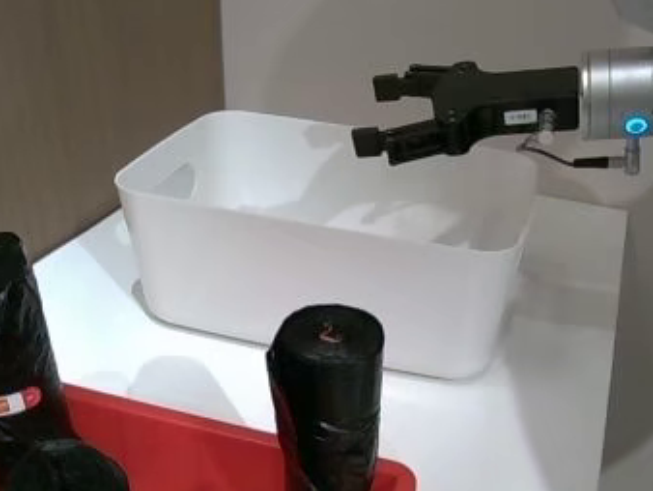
Tell me if the spot at pixel (x=310, y=335) is nearer to the camera than 57 cm.
A: No
B: Yes
B: Yes
Estimate how far from the lens the spot at pixel (x=340, y=310) is.
A: 58.1 cm
B: 33.1 cm
C: 18.8 cm
B: 33.1 cm
How much distance separates the camera from the spot at pixel (x=427, y=221)?
A: 69.0 cm
B: 32.5 cm
A: 69.0 cm
What's the depth to the spot at pixel (x=626, y=45)?
A: 76.7 cm
B: 10.5 cm
C: 39.6 cm
D: 20.4 cm
A: 76.7 cm
Say the depth of the spot at pixel (x=263, y=93).
A: 190.3 cm
B: 47.7 cm
C: 23.9 cm
D: 95.2 cm
D: 95.2 cm
Judge whether the spot at pixel (x=397, y=358) lies more than 30 cm away from the camera.
A: Yes
B: No
A: Yes
